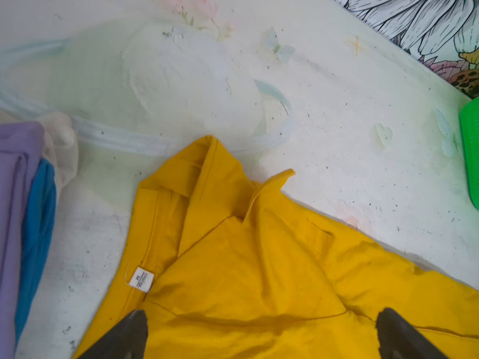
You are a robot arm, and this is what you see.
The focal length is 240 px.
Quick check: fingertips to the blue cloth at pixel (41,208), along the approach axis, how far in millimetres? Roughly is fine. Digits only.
70

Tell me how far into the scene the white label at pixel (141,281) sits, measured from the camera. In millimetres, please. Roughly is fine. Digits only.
193

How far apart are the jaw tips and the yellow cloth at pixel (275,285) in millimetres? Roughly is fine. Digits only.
146

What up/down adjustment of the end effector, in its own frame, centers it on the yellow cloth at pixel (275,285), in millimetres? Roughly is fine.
97 down

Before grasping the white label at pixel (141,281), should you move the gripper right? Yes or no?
No.

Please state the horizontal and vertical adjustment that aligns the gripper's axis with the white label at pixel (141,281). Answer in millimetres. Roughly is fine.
97 to the left, then 62 down

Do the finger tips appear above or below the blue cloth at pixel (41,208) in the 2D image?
Below.

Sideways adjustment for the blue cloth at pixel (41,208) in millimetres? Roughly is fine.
139 to the left

